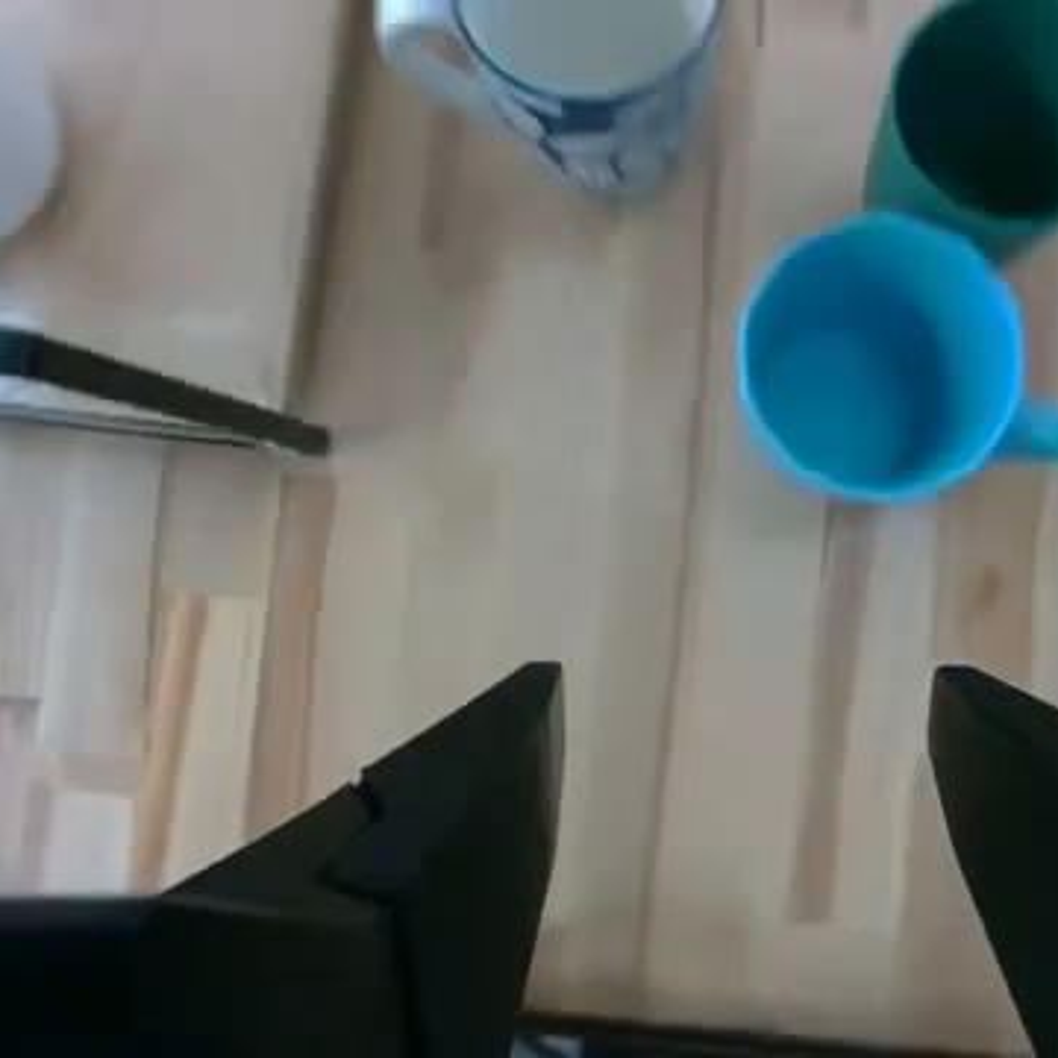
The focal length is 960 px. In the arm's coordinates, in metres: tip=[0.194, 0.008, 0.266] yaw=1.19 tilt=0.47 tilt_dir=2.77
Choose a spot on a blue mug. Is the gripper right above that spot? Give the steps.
Blue mug: at (883, 365)
Where the gripper would land: (696, 665)
Error right in the image ~ 0.074 m
Error up in the image ~ 0.118 m
Image right, in the arm's axes = (cos(yaw), sin(yaw)) = (cos(1.19), sin(1.19)) = (0.372, 0.928)
Image up, in the arm's axes = (-sin(yaw), cos(yaw)) = (-0.928, 0.372)
Move = error right * image right + error up * image up = 0.074 * (0.372, 0.928) + 0.118 * (-0.928, 0.372) = (-0.082, 0.113) m
New position = tip + move = (0.194, 0.008) + (-0.082, 0.113) = (0.112, 0.121) m
Length of the move = sqrt((-0.082)**2 + 0.113**2) = 0.140 m
Lined up (within 0.02 m)? 0.140 >= 0.02, so no
